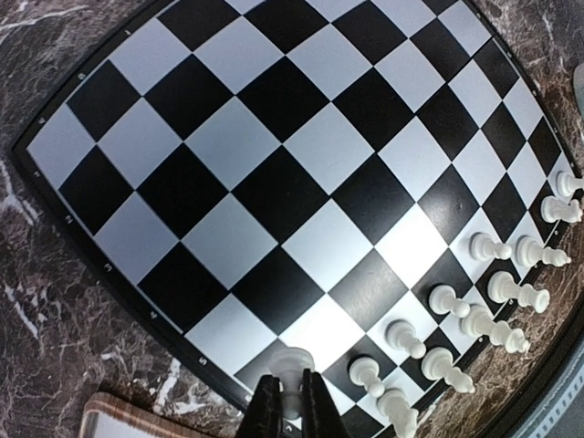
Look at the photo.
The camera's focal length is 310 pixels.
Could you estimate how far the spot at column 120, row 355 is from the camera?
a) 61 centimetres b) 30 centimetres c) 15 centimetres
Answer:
c
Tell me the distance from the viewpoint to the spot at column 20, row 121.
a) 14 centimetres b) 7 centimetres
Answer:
a
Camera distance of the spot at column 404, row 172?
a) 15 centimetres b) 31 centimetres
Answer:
a
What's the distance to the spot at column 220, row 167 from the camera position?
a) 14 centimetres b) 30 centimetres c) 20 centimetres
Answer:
a
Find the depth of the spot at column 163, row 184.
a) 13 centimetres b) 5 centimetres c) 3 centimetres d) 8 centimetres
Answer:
a
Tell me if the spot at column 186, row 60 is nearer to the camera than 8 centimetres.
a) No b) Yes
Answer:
a
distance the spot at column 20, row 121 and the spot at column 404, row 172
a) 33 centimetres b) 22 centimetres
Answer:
b
